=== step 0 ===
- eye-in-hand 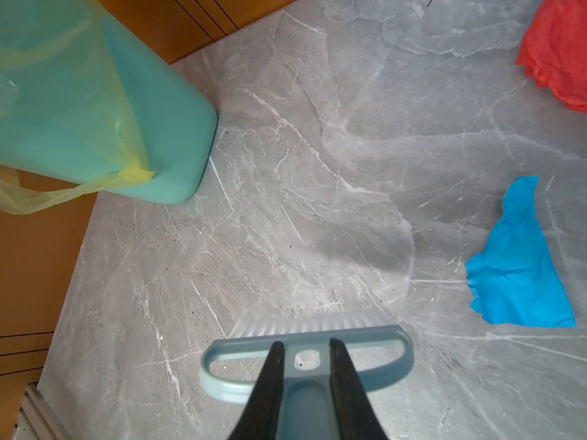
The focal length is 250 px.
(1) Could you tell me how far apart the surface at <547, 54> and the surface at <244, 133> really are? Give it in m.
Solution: 0.337
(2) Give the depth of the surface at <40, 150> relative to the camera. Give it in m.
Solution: 0.259
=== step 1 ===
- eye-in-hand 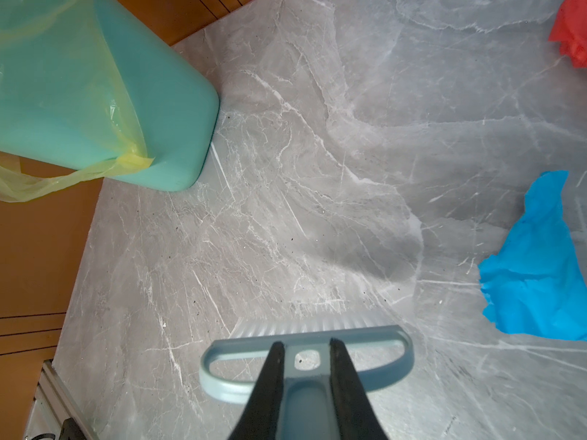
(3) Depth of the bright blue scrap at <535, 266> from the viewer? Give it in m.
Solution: 0.154
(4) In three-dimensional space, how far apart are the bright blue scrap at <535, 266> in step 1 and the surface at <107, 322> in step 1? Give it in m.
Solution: 0.616
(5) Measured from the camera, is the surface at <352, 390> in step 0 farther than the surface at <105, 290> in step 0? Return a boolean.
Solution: false
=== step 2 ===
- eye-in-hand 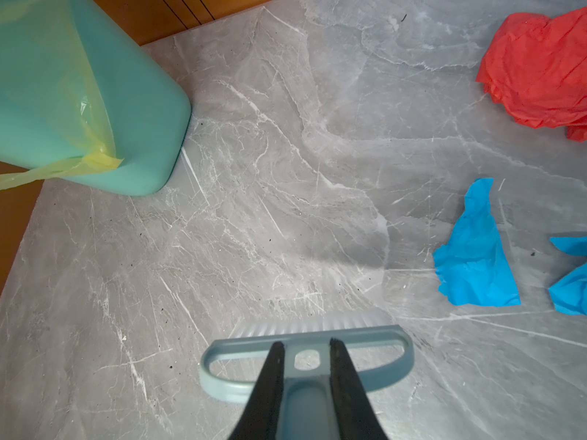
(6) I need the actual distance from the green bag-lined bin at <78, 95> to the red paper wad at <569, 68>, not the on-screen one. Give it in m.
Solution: 0.456
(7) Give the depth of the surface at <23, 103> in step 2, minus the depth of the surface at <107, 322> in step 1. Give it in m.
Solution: -0.248
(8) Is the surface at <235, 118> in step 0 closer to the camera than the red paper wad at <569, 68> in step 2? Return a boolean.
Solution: false
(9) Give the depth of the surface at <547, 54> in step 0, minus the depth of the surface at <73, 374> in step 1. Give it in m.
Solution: -0.355
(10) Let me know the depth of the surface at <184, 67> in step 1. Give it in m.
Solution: 0.350
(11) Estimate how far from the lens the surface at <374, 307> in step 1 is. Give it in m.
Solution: 0.212
